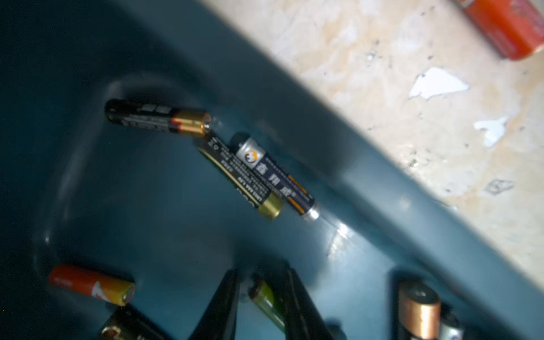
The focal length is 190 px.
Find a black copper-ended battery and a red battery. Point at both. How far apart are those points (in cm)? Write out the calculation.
Black copper-ended battery: pixel (155, 117), depth ≈ 8.1 cm
Red battery: pixel (112, 289), depth ≈ 9.9 cm
Difference across the image ≈ 8.6 cm
Depth difference = 9.9 - 8.1 = 1.8 cm
Straight-line distance = √(difference across the image² + depth difference²) = √(8.6² + 1.8²) = 8.8 cm
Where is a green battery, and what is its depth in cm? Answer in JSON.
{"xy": [263, 298], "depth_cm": 9.2}
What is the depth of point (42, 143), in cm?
8.1
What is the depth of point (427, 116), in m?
0.078
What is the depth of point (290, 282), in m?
0.085
